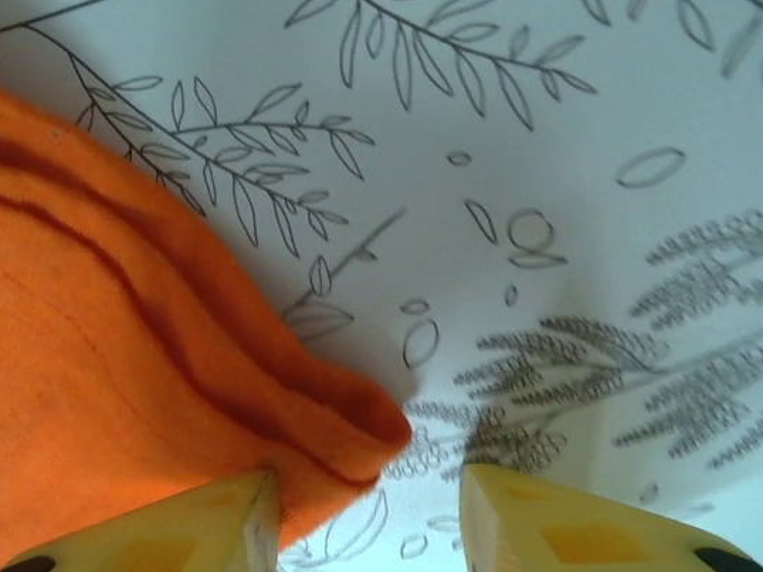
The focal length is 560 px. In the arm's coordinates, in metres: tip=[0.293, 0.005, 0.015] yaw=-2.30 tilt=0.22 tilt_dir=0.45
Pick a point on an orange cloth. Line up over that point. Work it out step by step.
Orange cloth: pixel (99, 365)
Going straight down, the gripper lands at: (371, 491)
Error right in the picture ≈ -0.043 m
Error up in the picture ≈ 0.024 m
Picture right, in the arm's axes = (cos(yaw), sin(yaw)) = (cos(-2.30), sin(-2.30)) = (-0.666, -0.746)
Picture up, in the arm's axes = (-sin(yaw), cos(yaw)) = (0.746, -0.666)
Move = error right · picture right + error up · picture up = -0.043 · (-0.666, -0.746) + 0.024 · (0.746, -0.666) = (0.047, 0.016) m
Goal = tip + move = (0.293, 0.005) + (0.047, 0.016) = (0.340, 0.021) m
Length of the move = √(0.047² + 0.016²) = 0.050 m
Lined up already (within 0.02 m)? 0.050 ≥ 0.02, so no
